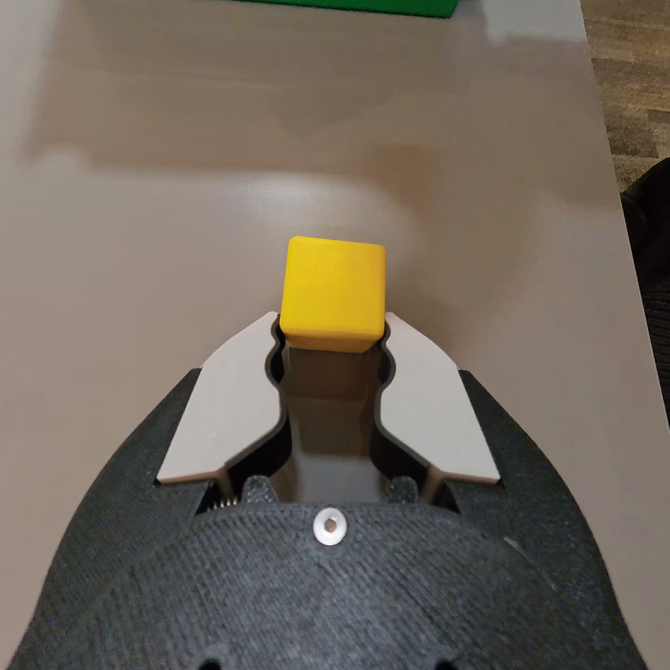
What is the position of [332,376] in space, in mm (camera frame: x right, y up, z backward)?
(-2, -22, -147)

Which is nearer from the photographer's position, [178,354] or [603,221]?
[178,354]

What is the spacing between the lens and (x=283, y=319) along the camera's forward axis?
10.9 cm

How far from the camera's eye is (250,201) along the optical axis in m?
0.165

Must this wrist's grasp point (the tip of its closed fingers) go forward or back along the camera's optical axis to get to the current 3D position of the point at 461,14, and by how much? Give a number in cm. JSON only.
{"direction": "forward", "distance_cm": 6.7}

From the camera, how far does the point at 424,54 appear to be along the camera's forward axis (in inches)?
7.88

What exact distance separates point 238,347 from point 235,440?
4.0 centimetres

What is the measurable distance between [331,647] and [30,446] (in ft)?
0.547

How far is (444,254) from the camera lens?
16.7 cm

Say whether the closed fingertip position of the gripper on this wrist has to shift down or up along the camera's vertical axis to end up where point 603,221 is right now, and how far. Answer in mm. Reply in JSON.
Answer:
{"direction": "up", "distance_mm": 64}

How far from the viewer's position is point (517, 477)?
0.062 meters

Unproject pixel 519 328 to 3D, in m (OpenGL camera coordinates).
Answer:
(0.106, 0.004, -0.161)

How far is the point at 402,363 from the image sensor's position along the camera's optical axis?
0.094 metres

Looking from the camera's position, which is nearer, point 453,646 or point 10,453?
point 453,646

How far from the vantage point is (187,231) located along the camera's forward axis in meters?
0.158

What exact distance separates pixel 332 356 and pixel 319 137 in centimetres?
14.0

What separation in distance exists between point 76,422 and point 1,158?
0.517 feet

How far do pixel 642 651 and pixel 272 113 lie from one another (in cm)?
34.3

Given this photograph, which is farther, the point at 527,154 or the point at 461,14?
the point at 461,14

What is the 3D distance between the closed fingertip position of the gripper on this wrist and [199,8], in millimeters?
239

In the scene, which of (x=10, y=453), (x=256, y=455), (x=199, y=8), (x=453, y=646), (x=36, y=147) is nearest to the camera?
(x=453, y=646)

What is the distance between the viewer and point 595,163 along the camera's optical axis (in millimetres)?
191

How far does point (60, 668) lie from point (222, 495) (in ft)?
0.098

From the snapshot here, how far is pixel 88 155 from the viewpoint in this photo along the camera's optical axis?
163mm

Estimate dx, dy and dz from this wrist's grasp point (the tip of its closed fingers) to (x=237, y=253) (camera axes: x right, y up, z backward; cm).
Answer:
(-5.3, 3.6, -1.4)

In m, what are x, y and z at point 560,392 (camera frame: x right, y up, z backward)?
(0.124, -0.031, -0.154)

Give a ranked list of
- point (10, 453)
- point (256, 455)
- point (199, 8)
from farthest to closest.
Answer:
point (199, 8), point (10, 453), point (256, 455)
